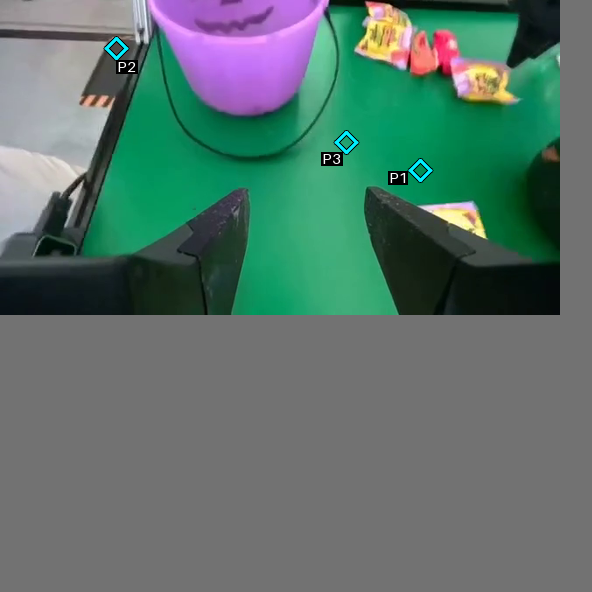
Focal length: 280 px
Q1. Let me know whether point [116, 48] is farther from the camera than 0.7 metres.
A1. Yep

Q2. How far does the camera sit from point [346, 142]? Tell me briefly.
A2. The depth is 0.34 metres.

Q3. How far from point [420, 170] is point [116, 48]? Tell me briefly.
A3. Around 1.73 metres, point to point.

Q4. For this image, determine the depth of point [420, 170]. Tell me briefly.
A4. Approximately 0.33 metres.

